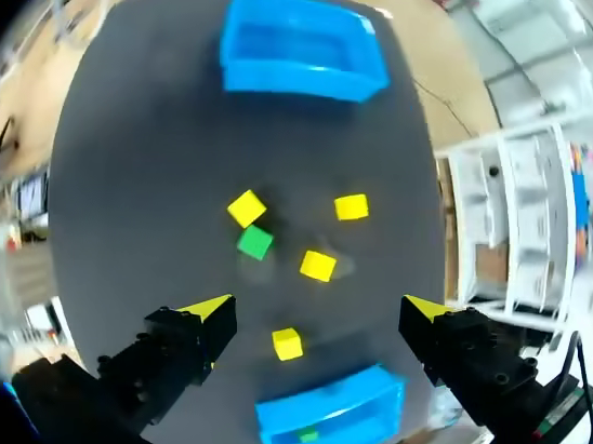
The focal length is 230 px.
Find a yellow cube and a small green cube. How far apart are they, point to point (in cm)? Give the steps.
Yellow cube: at (246, 210), depth ≈ 23.7 cm
Small green cube: at (255, 242), depth ≈ 24.2 cm
Difference across the image ≈ 3.7 cm
Depth difference = 24.2 - 23.7 = 0.5 cm
Straight-line distance = √(difference across the image² + depth difference²) = √(3.7² + 0.5²) = 3.7 cm
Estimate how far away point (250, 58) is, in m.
0.267
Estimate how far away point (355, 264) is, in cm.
31.8
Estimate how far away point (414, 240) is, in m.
0.364
